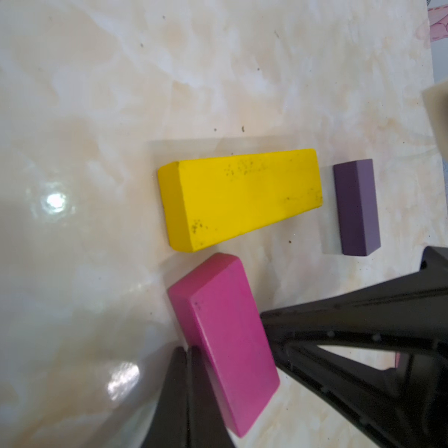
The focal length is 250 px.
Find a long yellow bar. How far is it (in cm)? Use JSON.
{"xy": [240, 199], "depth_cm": 10.0}
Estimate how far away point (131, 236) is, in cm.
8.9
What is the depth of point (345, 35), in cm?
19.5
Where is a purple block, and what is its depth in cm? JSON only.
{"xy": [355, 207], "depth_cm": 16.8}
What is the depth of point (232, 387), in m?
0.091
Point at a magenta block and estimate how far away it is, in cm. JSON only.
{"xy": [224, 342], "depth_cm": 9.1}
